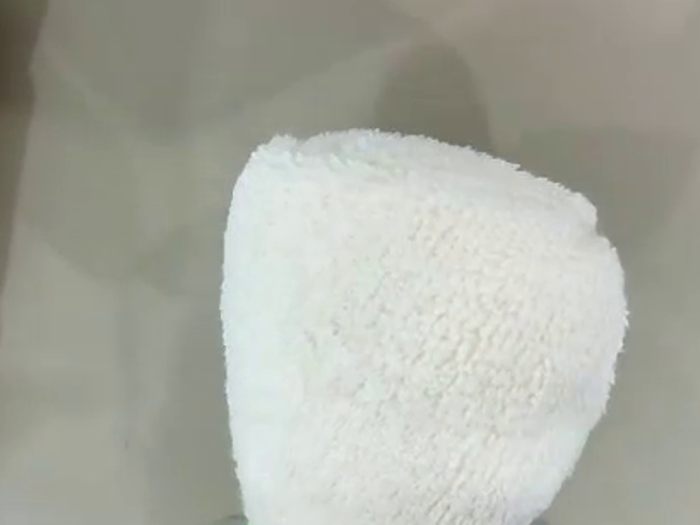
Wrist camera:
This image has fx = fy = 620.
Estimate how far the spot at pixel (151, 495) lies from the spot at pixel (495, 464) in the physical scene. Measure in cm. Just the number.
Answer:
16.6
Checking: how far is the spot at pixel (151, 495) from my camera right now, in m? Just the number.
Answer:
0.210
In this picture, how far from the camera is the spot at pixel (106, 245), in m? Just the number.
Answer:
0.188
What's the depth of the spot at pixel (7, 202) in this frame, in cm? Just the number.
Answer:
19.0
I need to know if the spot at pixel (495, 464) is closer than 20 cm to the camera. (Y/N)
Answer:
Y.
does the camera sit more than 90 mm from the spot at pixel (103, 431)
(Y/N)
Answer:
Y.
